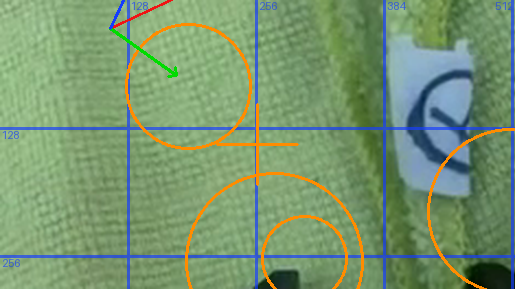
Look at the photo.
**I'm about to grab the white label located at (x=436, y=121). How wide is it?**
1.1cm

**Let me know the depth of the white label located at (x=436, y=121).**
10.2cm

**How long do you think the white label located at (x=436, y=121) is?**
2.1cm

